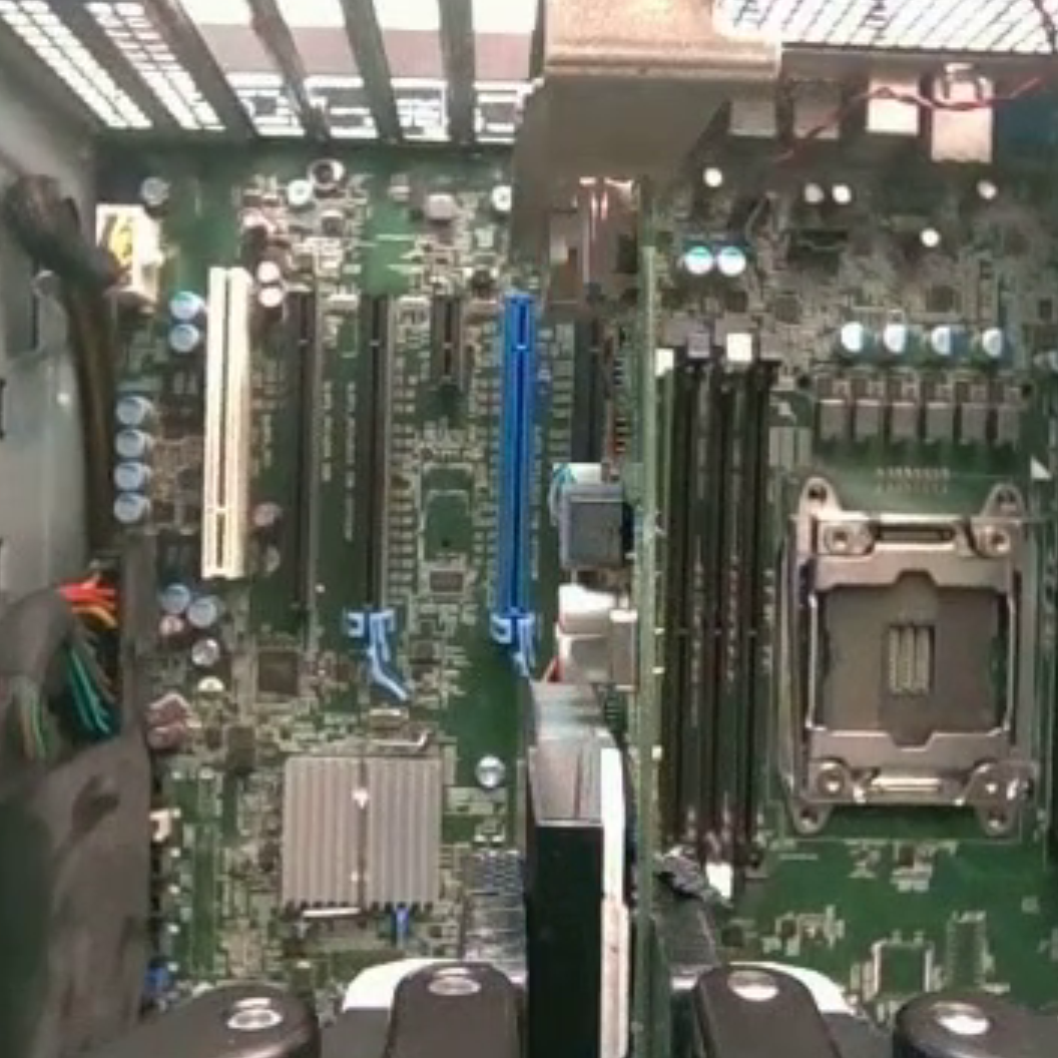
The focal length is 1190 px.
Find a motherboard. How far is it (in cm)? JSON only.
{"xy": [819, 473], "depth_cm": 34.4}
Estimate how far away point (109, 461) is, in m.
0.336
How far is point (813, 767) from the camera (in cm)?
34.0
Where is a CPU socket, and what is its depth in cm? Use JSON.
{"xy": [900, 602], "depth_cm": 34.3}
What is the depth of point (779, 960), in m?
0.344
